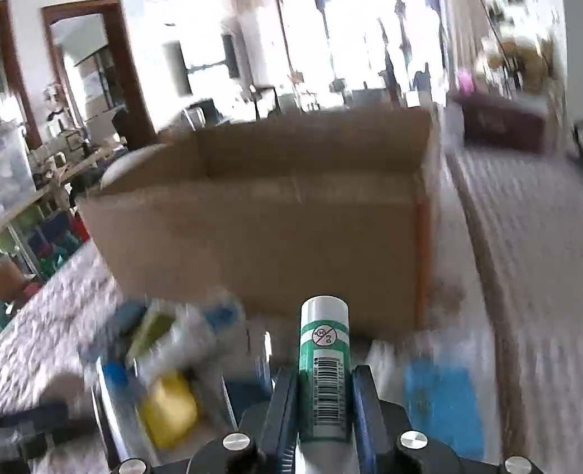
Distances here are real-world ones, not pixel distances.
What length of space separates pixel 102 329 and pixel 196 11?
4308 millimetres

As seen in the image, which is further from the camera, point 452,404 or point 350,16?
point 350,16

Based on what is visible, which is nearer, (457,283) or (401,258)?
(401,258)

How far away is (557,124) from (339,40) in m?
3.242

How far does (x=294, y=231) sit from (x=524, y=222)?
28.9cm

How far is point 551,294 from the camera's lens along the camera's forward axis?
0.233 m

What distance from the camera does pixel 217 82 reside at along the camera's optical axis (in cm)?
392.7

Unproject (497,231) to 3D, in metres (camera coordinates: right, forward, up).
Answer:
(0.224, 0.329, 0.013)

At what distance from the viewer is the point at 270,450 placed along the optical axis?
6.9cm

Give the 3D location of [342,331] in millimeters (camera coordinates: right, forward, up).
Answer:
(18, 120, -34)

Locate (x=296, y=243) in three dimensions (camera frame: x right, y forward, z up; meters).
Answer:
(0.003, 0.229, -0.004)

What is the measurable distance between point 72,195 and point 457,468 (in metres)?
2.243

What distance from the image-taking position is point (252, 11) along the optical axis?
4.069 meters

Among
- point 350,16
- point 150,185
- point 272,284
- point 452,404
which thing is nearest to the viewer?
point 452,404

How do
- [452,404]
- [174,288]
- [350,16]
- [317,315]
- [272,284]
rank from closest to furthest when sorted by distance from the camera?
[317,315] → [452,404] → [272,284] → [174,288] → [350,16]

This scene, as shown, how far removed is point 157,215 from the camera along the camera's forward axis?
0.872 ft

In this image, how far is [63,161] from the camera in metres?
1.787

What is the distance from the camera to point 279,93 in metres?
3.033

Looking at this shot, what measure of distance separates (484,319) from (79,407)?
0.345m

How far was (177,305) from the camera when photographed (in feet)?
1.078

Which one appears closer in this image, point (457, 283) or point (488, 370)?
point (488, 370)

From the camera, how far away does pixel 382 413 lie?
0.083m

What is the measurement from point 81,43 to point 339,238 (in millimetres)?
3777
